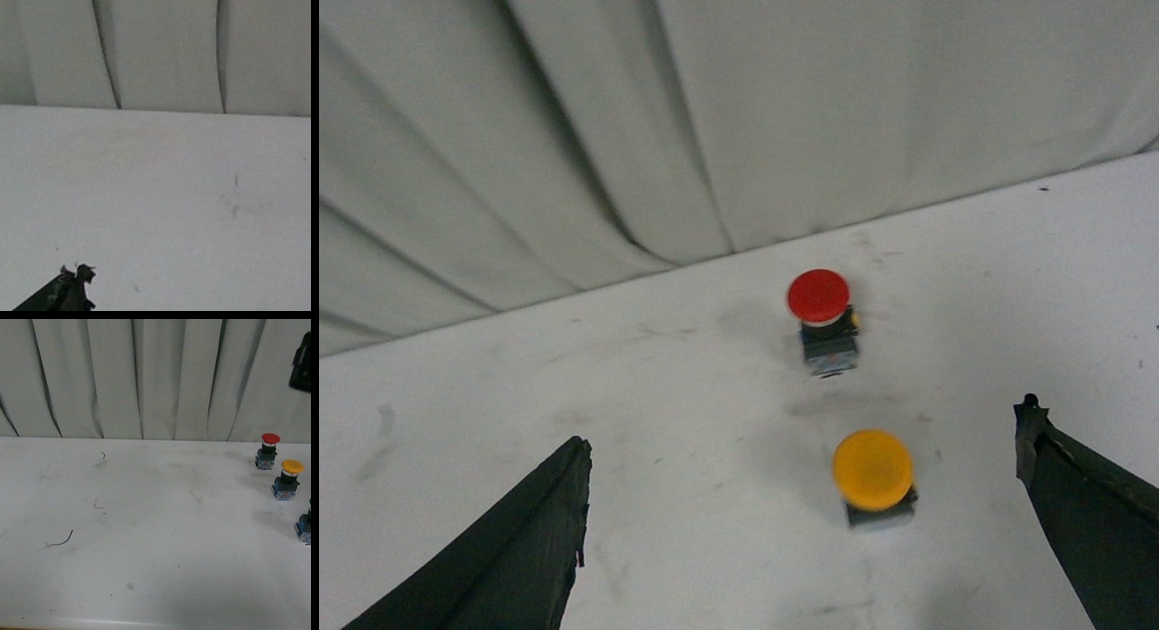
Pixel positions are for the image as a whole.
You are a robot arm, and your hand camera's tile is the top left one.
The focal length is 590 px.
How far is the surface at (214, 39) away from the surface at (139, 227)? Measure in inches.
8.9 inches
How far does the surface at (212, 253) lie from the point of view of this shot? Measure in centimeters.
49.2 centimeters
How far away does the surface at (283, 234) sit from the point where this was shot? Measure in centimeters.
50.6 centimeters
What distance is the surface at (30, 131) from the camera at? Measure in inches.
27.1 inches
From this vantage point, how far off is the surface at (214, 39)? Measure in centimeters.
63.4 centimeters
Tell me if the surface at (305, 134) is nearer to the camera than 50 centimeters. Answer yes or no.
No
